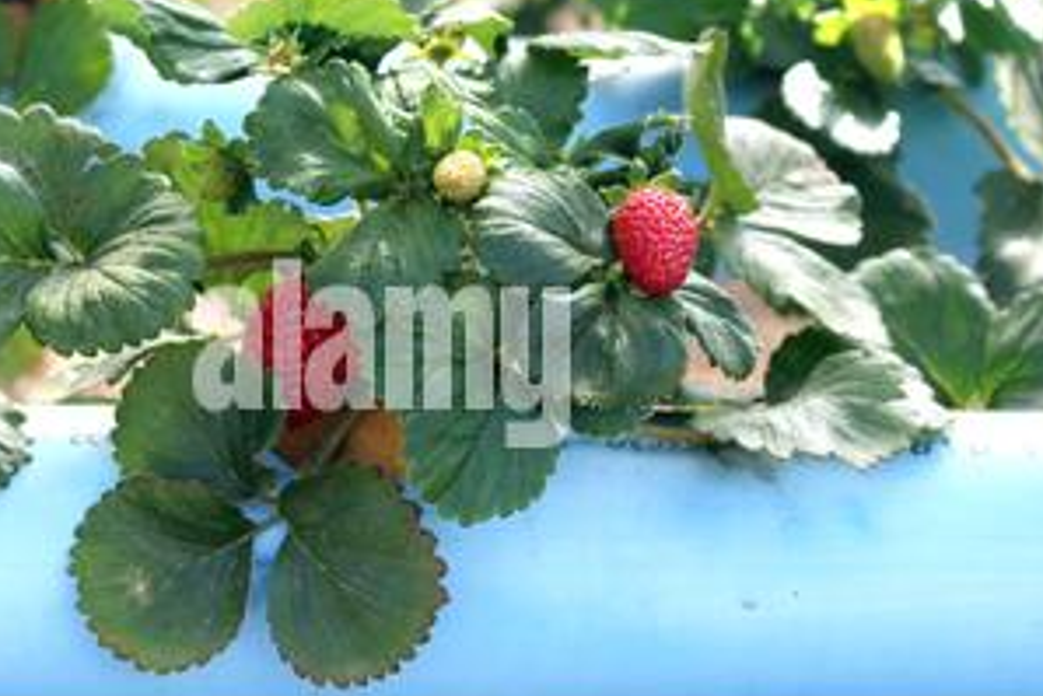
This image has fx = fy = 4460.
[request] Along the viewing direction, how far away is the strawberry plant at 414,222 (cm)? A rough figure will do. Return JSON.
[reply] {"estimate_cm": 134}
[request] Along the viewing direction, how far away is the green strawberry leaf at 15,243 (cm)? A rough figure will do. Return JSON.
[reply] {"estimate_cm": 136}
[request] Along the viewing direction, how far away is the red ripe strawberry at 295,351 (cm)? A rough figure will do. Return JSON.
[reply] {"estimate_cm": 136}
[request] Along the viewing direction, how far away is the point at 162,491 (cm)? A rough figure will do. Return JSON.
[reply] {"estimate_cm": 135}
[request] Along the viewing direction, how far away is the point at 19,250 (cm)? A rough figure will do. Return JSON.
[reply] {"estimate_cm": 136}
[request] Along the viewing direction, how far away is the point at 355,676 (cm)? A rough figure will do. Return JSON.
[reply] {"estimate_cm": 133}
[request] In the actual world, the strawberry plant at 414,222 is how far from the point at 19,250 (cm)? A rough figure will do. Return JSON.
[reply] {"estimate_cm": 12}
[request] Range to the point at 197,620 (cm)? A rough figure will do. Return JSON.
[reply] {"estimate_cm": 134}
